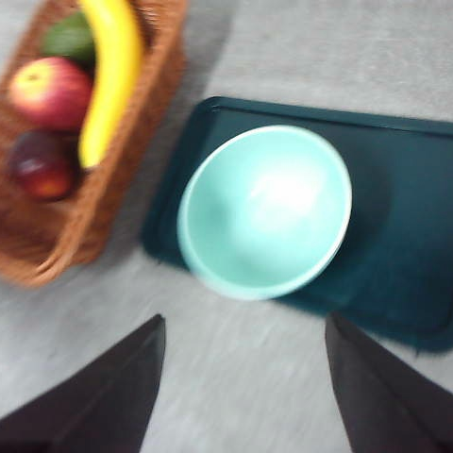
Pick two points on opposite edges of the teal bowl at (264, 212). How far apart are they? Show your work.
Real size ≈ 12.4 cm
Opposite edges: (264, 126), (264, 299)
Apparent size = 299 - 126 = 173 px
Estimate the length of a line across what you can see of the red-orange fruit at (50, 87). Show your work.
Real size ≈ 6.6 cm
Opposite edges: (38, 125), (61, 58)
Apparent size = √((61 - 38)² + (125 - 58)²) = 71 px
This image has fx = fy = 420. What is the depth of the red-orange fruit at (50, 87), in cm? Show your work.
Distance = focal length × real size / apparent size = 420 × 6.6 / 71 = 39.0 cm
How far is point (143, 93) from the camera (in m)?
0.361
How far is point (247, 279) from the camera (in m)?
0.289
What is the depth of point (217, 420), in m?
0.309
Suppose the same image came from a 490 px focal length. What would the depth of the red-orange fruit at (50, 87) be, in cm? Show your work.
Distance = focal length × real size / apparent size = 490 × 6.6 / 71 = 45.5 cm
